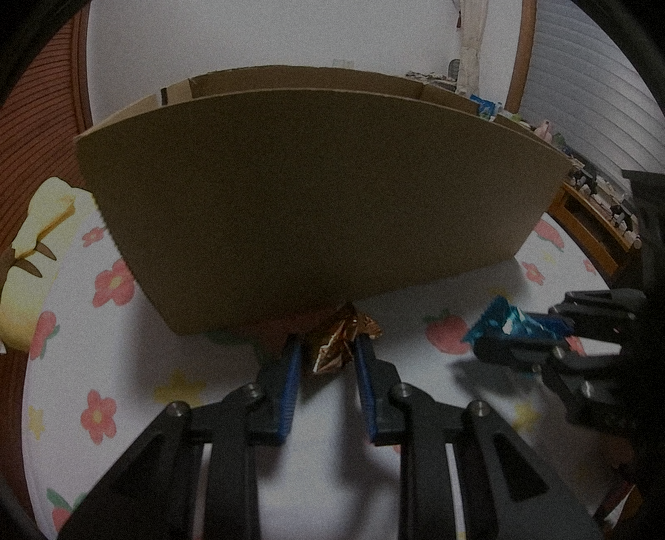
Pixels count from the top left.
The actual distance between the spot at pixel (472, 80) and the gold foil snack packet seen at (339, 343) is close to 2228mm.
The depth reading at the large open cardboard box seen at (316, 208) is 91mm.
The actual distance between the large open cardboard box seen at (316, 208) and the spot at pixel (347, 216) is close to 14mm.
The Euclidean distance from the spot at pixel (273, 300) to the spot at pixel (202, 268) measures 43mm.
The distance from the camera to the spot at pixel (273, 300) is 128mm.
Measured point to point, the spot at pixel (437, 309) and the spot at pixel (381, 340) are 48mm apart.
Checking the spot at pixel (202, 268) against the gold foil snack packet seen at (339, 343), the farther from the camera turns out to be the gold foil snack packet seen at (339, 343).
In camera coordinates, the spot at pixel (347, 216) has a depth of 99mm.
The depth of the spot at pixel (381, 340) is 141mm.
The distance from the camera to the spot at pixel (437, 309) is 158mm.
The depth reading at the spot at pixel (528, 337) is 93mm.
